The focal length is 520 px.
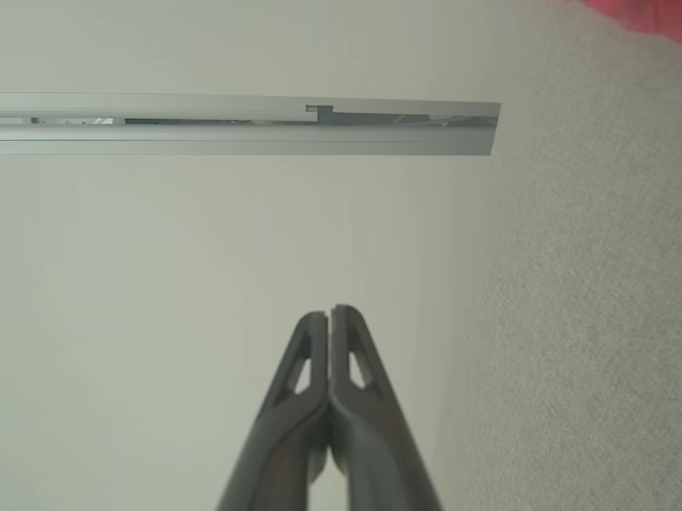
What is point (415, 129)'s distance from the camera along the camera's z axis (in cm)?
69.4

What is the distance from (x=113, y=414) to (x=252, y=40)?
62.8 centimetres

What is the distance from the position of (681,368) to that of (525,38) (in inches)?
9.35

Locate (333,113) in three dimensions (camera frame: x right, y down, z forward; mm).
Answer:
(-12, -184, 677)

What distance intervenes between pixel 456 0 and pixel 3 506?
1117mm

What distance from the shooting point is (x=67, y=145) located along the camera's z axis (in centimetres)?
66.6

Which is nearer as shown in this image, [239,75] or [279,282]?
[239,75]

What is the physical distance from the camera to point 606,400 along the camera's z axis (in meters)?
0.22

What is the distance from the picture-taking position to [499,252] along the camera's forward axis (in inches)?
14.06

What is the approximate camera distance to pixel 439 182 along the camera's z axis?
0.72 metres

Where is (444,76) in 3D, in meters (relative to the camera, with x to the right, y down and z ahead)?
(0.128, -0.224, 0.661)

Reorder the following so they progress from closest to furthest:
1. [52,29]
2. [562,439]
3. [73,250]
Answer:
[562,439] < [52,29] < [73,250]

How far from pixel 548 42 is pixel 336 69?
389 millimetres

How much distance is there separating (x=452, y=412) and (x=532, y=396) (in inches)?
7.06

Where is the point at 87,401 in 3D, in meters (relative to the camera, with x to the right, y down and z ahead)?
(-0.419, 0.241, 0.826)

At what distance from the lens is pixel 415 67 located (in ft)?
2.15

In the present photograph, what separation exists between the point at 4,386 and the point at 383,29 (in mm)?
783

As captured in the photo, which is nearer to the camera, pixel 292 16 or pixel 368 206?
pixel 292 16

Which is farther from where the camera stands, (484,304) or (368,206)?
(368,206)

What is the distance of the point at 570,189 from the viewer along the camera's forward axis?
0.863ft

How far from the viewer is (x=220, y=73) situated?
646 millimetres

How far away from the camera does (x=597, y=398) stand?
226mm

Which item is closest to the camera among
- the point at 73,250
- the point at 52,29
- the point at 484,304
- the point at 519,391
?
the point at 519,391
